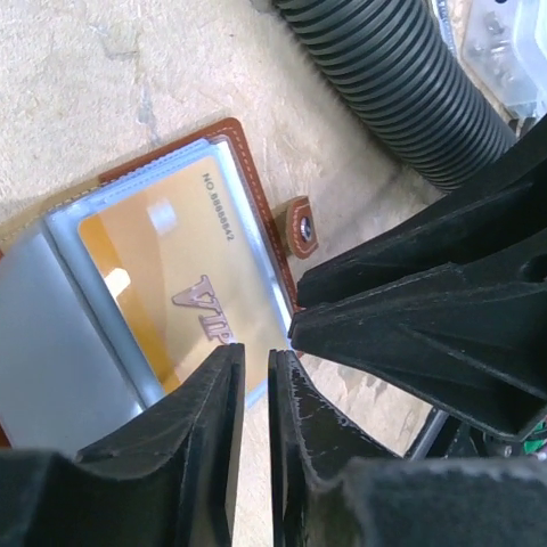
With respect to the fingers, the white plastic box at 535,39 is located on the right.
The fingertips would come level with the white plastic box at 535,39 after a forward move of 19.4 centimetres.
